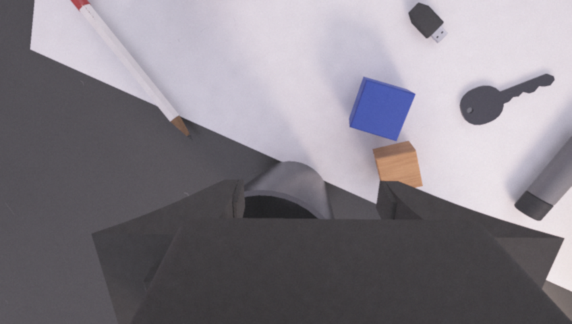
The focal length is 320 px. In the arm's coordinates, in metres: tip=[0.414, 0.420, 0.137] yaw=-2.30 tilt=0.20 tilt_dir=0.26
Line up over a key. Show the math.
Key: at (495, 99)
Going straight down, the gripper lands at: (325, 130)
Gap right in the image ~ 0.111 m
Gap up in the image ~ 0.026 m
Image right, in the arm's axes = (cos(yaw), sin(yaw)) = (cos(-2.30), sin(-2.30)) = (-0.666, -0.746)
Image up, in the arm's axes = (-sin(yaw), cos(yaw)) = (0.746, -0.666)
Move = gap right * image right + gap up * image up = 0.111 * (-0.666, -0.746) + 0.026 * (0.746, -0.666) = (-0.055, -0.100) m
Goal = tip + move = (0.414, 0.420) + (-0.055, -0.100) = (0.359, 0.320) m
Distance to move = sqrt((-0.055)**2 + (-0.100)**2) = 0.114 m
Already lined up (within 0.02 m)? 0.114 >= 0.02, so no
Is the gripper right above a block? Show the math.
Block: at (380, 109)
Going straight down, the gripper lands at: (325, 130)
Gap right in the image ~ 0.034 m
Gap up in the image ~ 0.021 m
Image right, in the arm's axes = (cos(yaw), sin(yaw)) = (cos(-2.30), sin(-2.30)) = (-0.666, -0.746)
Image up, in the arm's axes = (-sin(yaw), cos(yaw)) = (0.746, -0.666)
Move = gap right * image right + gap up * image up = 0.034 * (-0.666, -0.746) + 0.021 * (0.746, -0.666) = (-0.007, -0.039) m
Goal = tip + move = (0.414, 0.420) + (-0.007, -0.039) = (0.407, 0.381) m
Distance to move = sqrt((-0.007)**2 + (-0.039)**2) = 0.040 m
Lined up (within 0.02 m)? 0.040 >= 0.02, so no
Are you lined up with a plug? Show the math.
Plug: at (427, 22)
Going straight down, the gripper lands at: (325, 130)
Gap right in the image ~ 0.061 m
Gap up in the image ~ 0.073 m
Image right, in the arm's axes = (cos(yaw), sin(yaw)) = (cos(-2.30), sin(-2.30)) = (-0.666, -0.746)
Image up, in the arm's axes = (-sin(yaw), cos(yaw)) = (0.746, -0.666)
Move = gap right * image right + gap up * image up = 0.061 * (-0.666, -0.746) + 0.073 * (0.746, -0.666) = (0.014, -0.094) m
Goal = tip + move = (0.414, 0.420) + (0.014, -0.094) = (0.428, 0.326) m
Distance to move = sqrt(0.014**2 + (-0.094)**2) = 0.095 m
Lined up (within 0.02 m)? 0.095 >= 0.02, so no
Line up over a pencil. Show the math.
Pencil: at (130, 64)
Going straight down, the gripper lands at: (325, 130)
Gap right in the image ~ -0.147 m
Gap up in the image ~ 0.046 m
Image right, in the arm's axes = (cos(yaw), sin(yaw)) = (cos(-2.30), sin(-2.30)) = (-0.666, -0.746)
Image up, in the arm's axes = (-sin(yaw), cos(yaw)) = (0.746, -0.666)
Move = gap right * image right + gap up * image up = -0.147 * (-0.666, -0.746) + 0.046 * (0.746, -0.666) = (0.132, 0.079) m
Goal = tip + move = (0.414, 0.420) + (0.132, 0.079) = (0.546, 0.499) m
Distance to move = sqrt(0.132**2 + 0.079**2) = 0.154 m
Already lined up (within 0.02 m)? 0.154 >= 0.02, so no
